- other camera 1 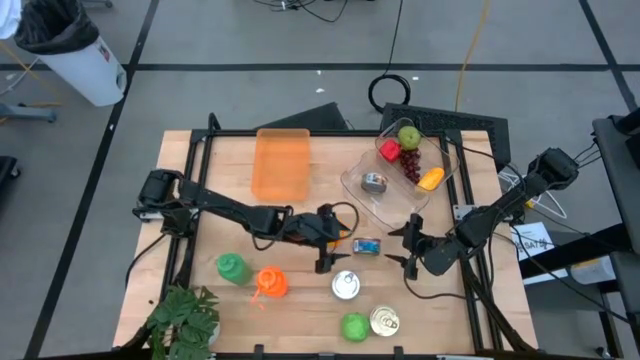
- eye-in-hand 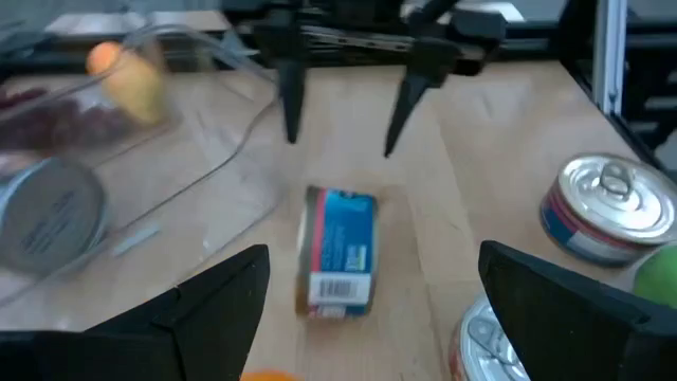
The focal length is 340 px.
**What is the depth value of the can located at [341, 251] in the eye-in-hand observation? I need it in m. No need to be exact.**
0.19 meters

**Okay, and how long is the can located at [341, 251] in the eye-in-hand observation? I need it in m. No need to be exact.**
0.07 meters

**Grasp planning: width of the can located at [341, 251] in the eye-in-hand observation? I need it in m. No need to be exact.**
0.04 meters

